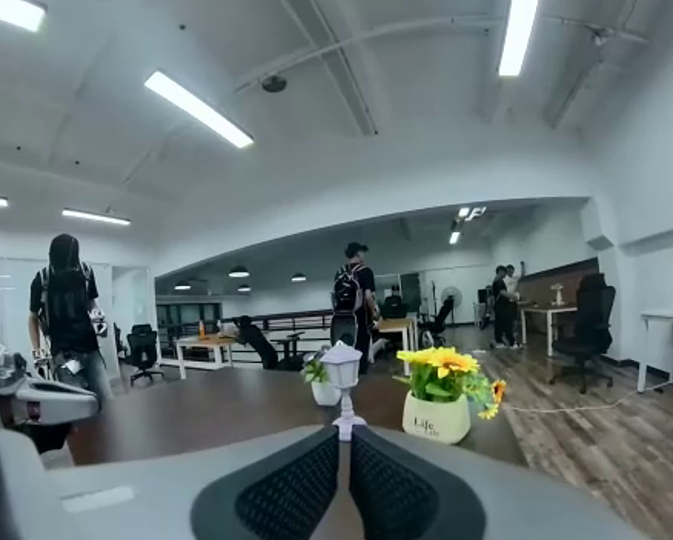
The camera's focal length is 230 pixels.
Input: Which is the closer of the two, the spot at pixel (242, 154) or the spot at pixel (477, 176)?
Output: the spot at pixel (477, 176)
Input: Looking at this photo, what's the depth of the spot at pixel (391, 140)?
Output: 2.96 m
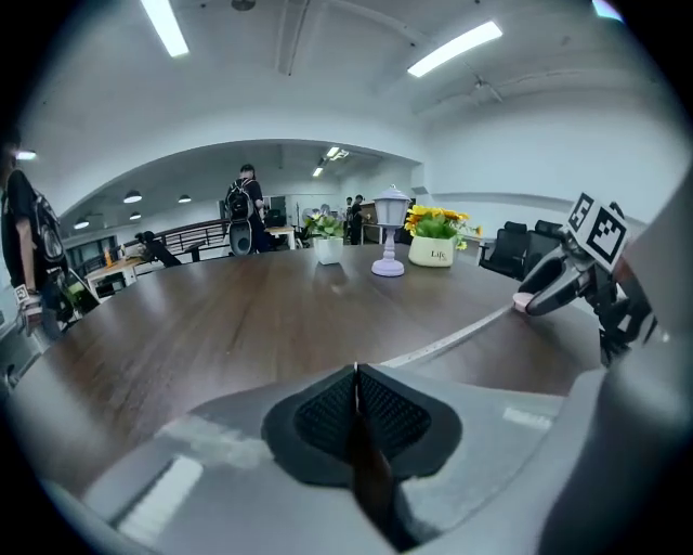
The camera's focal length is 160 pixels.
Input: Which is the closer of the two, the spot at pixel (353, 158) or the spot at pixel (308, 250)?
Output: the spot at pixel (308, 250)
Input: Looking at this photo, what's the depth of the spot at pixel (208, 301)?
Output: 0.23 m
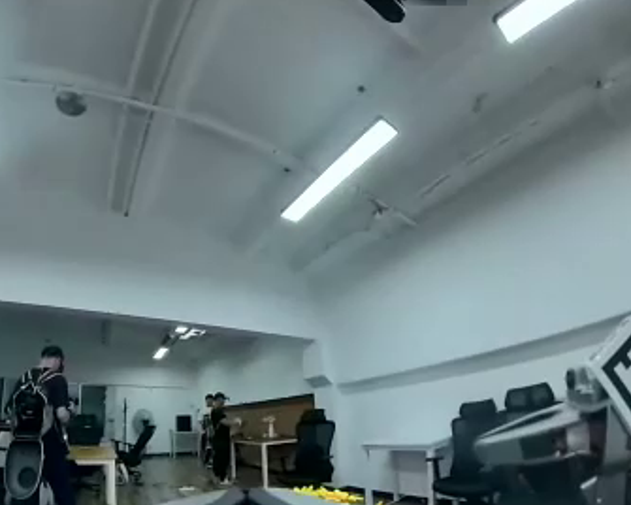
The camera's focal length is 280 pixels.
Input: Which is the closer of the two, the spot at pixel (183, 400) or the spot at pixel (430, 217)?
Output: the spot at pixel (430, 217)
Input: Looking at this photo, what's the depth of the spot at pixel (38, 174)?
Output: 2.13 m
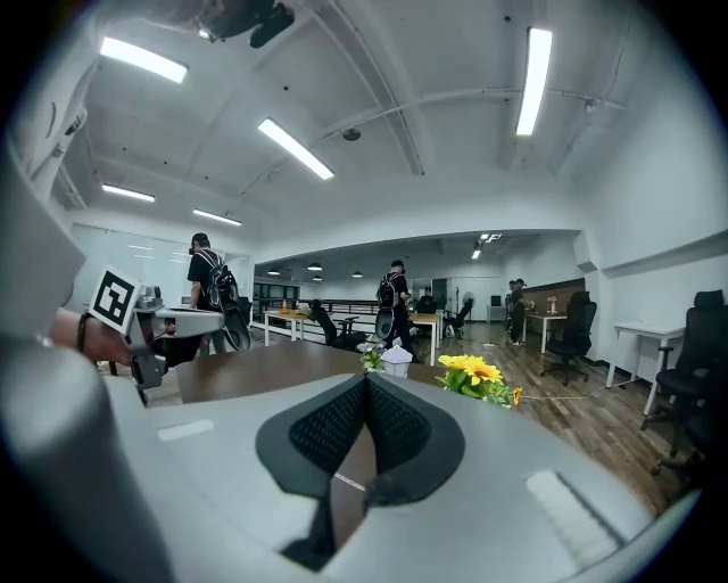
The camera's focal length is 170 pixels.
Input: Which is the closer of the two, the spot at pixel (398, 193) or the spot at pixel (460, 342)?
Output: the spot at pixel (398, 193)
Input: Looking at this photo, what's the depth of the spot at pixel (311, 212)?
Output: 3.90 m
